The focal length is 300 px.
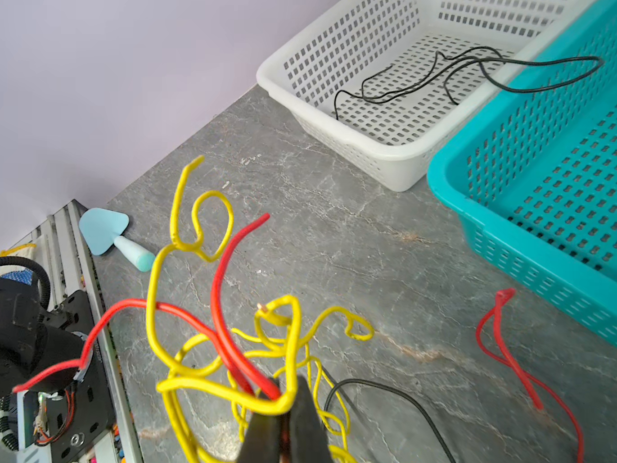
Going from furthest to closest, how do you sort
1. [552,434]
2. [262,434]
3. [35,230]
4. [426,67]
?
[35,230] → [426,67] → [552,434] → [262,434]

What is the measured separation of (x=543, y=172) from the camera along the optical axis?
33.3 cm

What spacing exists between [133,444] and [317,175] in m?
0.354

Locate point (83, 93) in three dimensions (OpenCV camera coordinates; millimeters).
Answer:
(-368, -211, 457)

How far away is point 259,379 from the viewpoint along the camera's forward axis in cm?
8.0

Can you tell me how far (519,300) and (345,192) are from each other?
200 mm

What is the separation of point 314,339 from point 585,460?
203 mm

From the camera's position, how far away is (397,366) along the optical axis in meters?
0.279

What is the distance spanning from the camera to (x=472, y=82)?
1.380ft

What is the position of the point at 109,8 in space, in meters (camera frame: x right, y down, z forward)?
(-0.301, -0.316, 0.422)

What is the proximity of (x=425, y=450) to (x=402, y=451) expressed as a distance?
18mm

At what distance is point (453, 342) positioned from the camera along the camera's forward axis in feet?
0.916

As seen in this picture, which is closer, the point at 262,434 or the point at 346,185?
the point at 262,434

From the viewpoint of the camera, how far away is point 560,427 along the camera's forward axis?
23.7 cm

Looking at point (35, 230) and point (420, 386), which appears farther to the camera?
point (35, 230)

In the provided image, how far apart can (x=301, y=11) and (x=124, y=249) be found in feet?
1.848

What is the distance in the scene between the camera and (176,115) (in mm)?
571

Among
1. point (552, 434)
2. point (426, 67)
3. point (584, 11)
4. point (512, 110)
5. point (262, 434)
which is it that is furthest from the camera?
point (426, 67)

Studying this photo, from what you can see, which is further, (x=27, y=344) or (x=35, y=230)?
(x=35, y=230)

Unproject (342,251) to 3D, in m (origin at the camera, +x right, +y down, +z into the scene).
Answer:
(0.037, 0.020, 0.350)

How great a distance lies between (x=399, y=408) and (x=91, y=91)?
1.942 feet

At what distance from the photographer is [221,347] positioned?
92mm

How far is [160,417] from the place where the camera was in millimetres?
306
